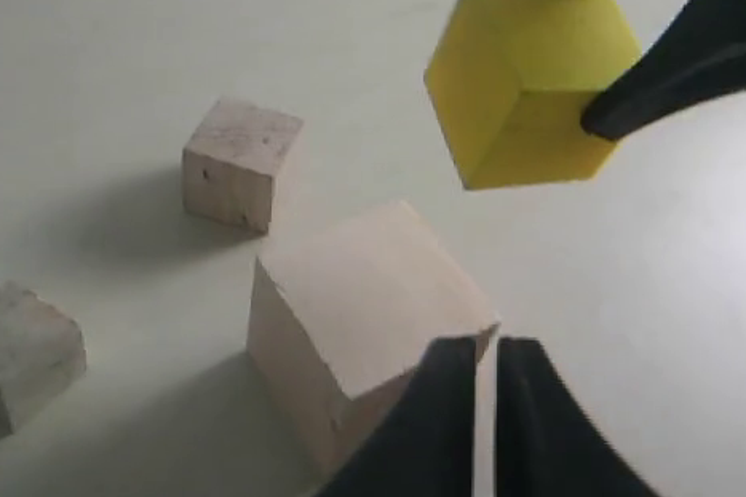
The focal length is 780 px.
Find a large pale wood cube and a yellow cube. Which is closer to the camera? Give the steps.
Large pale wood cube: pixel (352, 302), depth ≈ 33.4 cm
Yellow cube: pixel (529, 47), depth ≈ 24.8 cm
Depths: 24.8 < 33.4
Closer to the camera: yellow cube
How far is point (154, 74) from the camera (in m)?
0.512
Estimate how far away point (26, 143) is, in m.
0.448
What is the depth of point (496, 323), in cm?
34.7
